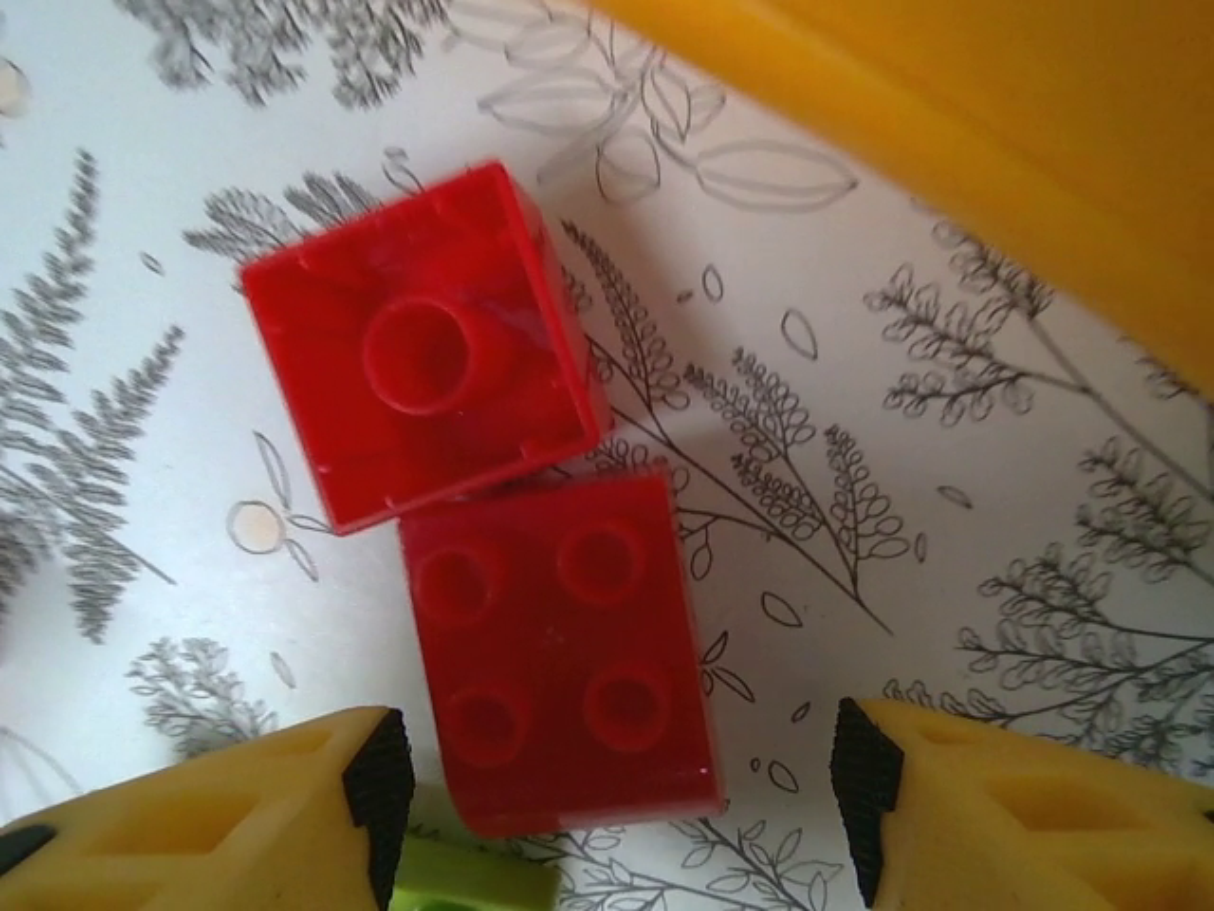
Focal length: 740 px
Between the fern-printed table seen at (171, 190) and the studs-up red lego seen at (560, 655), the one that comes first in depth is the studs-up red lego.
The studs-up red lego seen at (560, 655) measures 3.1 centimeters across.
The distance of the fern-printed table from the studs-up red lego seen at (560, 655) is about 8.6 centimeters.
The distance between the lens and the lime green lego seen at (475, 877) is 10.1 centimeters.
Between the lime green lego seen at (475, 877) and the overturned red lego seen at (420, 371), the distance is 7.0 centimeters.
